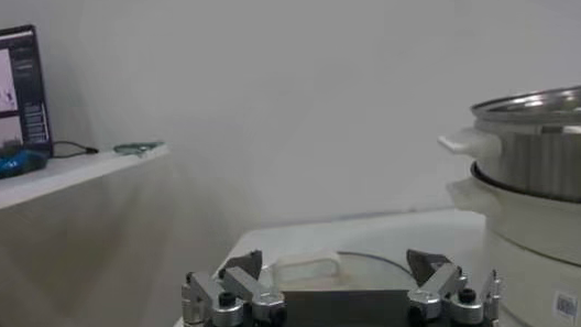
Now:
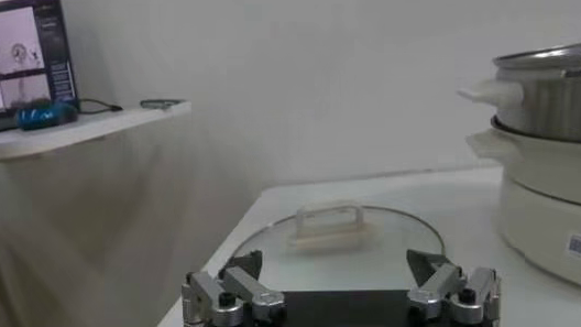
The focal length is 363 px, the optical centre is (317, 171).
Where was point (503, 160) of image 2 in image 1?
[484, 212]
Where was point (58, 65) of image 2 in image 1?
[32, 107]
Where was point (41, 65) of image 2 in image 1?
[14, 107]
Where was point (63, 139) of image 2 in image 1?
[22, 194]
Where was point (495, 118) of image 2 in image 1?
[475, 165]
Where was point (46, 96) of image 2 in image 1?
[18, 138]
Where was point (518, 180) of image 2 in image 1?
[501, 232]
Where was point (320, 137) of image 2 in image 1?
[302, 177]
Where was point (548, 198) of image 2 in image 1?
[532, 254]
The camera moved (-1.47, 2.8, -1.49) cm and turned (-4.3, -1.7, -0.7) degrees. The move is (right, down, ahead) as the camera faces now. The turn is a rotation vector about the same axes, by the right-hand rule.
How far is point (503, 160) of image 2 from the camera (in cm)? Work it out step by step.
Same point in image 1: (484, 212)
Lens distortion: small
With the camera's turn undone = (484, 212) rotated by (4.3, 1.7, 0.7) degrees = (496, 187)
Disparity in y = 187 - 160 = 27 px
Pixels from centre = 187 - 171 = 16 px
Depth = (focal length · move down - pixels from centre · move ahead) / disparity = (363 · 2.8 - 16 · (-1.49)) / 27 = (1016.4 - (-23.84)) / 27 = 1040.24 / 27 = 38.5 cm
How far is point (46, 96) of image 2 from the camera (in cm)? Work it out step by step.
Same point in image 1: (18, 138)
Lens distortion: small
With the camera's turn undone = (18, 138) rotated by (4.3, 1.7, 0.7) degrees = (33, 108)
Disparity in x = 33 - 46 = -13 px
Pixels from centre = 33 - 317 = -284 px
Depth = (focal length · move right - pixels from centre · move ahead) / disparity = (363 · (-1.47) - (-284) · (-1.49)) / (-13) = (-533.61 - 423.16) / (-13) = -956.77 / (-13) = 73.6 cm
